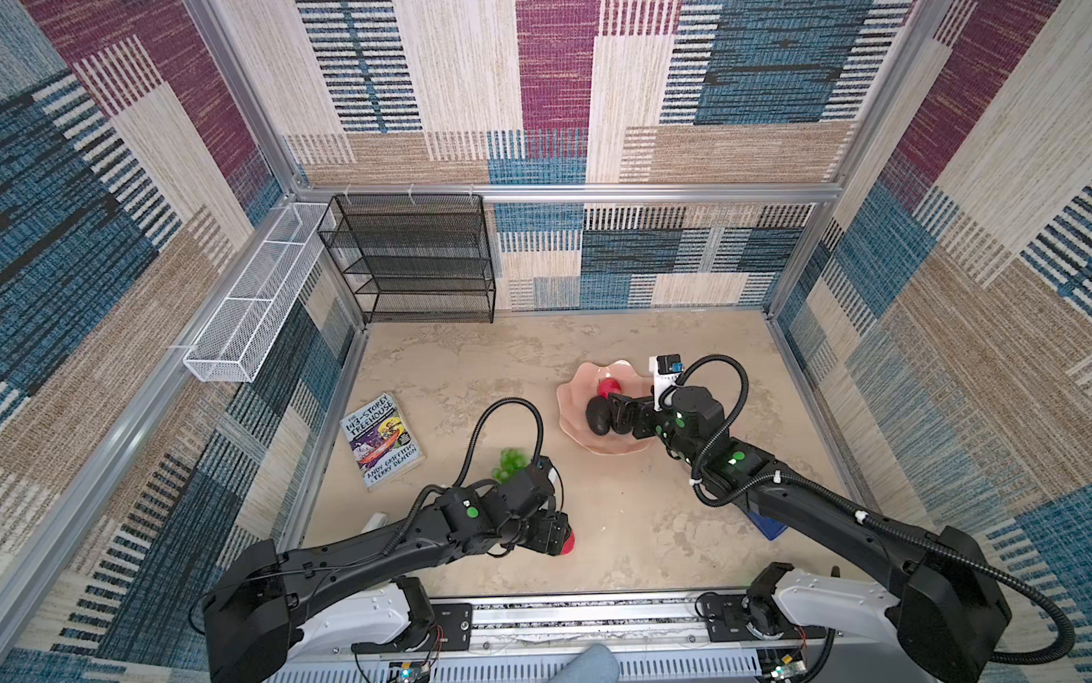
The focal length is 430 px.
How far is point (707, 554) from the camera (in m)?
0.826
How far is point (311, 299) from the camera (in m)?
1.043
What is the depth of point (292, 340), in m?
0.957
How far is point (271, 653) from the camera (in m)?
0.419
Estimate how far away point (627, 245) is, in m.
1.111
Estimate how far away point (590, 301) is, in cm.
125.9
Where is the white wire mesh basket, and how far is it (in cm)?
(234, 343), 71.8 cm
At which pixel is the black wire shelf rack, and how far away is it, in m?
(406, 258), 1.129 m
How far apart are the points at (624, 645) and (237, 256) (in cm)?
97.1
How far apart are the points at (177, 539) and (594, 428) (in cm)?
73.5
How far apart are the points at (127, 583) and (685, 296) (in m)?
1.261
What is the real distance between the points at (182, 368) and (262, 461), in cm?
28.9
